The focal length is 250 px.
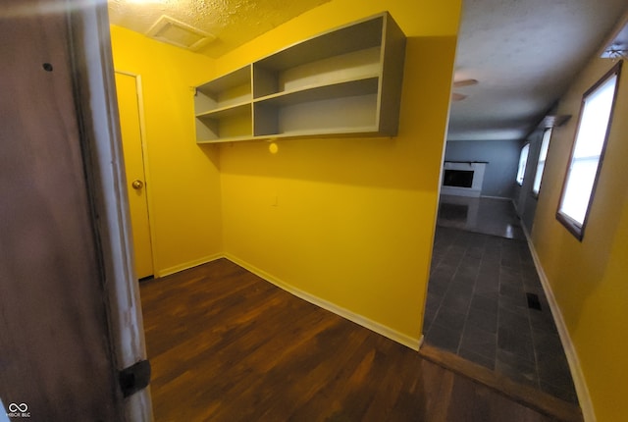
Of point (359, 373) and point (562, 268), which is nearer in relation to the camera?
point (359, 373)

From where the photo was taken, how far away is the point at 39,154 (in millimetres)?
302

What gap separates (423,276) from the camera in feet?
5.44

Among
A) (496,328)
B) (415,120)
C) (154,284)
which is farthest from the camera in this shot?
(154,284)

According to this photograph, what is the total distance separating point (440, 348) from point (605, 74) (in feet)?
8.36

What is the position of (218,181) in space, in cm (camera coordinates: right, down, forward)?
(-120, -38, 311)

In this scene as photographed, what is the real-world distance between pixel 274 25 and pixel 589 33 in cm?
260

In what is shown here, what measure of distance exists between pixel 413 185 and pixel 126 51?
2796 millimetres

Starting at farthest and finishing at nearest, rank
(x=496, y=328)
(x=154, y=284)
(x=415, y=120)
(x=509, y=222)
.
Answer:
(x=509, y=222)
(x=154, y=284)
(x=496, y=328)
(x=415, y=120)

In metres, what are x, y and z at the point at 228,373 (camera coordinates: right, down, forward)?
(-0.54, 1.02, 1.55)

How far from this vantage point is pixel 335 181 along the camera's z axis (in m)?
2.00

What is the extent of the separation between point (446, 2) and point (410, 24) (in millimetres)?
198

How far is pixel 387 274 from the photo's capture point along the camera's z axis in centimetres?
183

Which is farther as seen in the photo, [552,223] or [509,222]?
[509,222]

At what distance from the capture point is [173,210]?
9.09 feet

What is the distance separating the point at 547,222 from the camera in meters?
3.17

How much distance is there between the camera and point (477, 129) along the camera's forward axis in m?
7.11

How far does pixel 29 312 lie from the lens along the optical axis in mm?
312

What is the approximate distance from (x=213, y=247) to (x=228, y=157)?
3.82 feet

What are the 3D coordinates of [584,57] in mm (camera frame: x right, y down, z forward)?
(2691, -1529, 2463)

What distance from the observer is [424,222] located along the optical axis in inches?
63.4

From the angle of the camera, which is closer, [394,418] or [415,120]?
[394,418]

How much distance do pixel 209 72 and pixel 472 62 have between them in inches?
114
